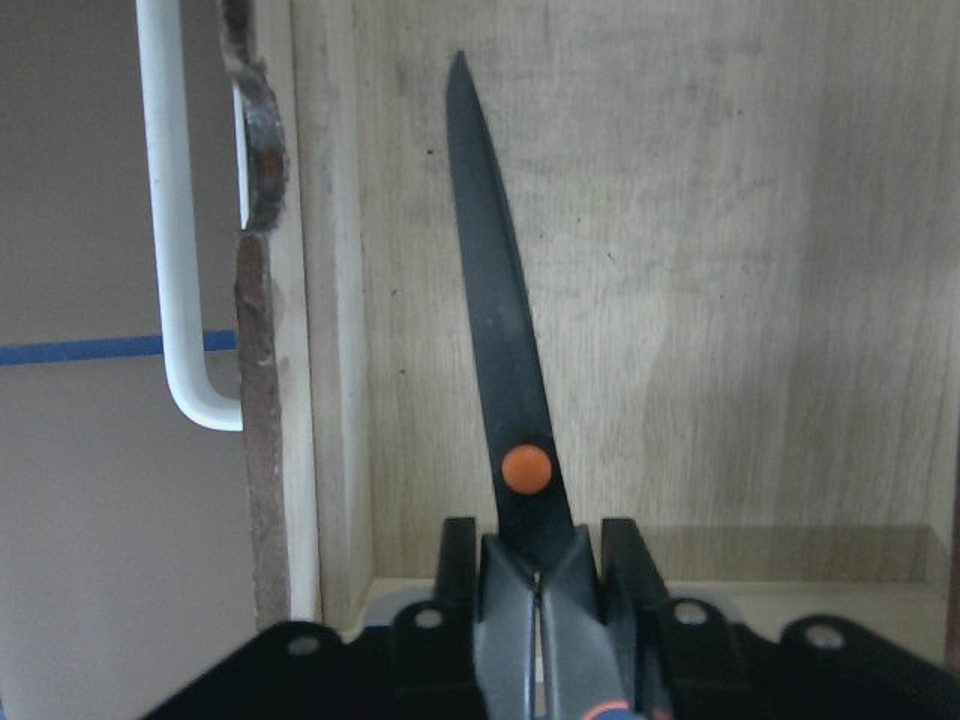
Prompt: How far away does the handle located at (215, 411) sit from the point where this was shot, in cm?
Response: 21.4 centimetres

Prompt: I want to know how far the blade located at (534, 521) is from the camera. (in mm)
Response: 139 millimetres

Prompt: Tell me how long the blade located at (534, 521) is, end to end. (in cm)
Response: 10.1 centimetres

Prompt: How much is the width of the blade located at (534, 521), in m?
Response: 0.011 metres

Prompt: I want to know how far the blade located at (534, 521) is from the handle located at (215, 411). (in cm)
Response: 12.1 centimetres

